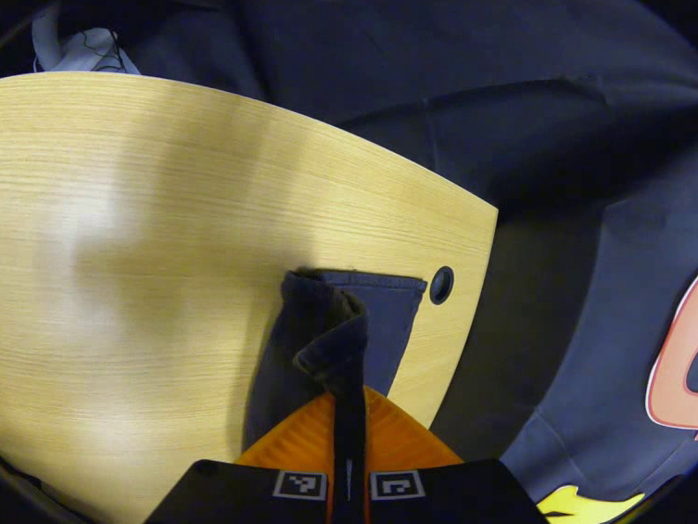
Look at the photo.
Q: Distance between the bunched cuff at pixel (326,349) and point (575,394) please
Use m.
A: approximately 0.373 metres
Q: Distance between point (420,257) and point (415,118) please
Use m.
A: approximately 0.329 metres
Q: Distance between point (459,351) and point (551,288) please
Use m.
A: approximately 0.204 metres
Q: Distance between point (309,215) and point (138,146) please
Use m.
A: approximately 0.147 metres
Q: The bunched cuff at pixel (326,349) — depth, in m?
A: approximately 0.147 metres
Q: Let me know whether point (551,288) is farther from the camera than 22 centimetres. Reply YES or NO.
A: YES
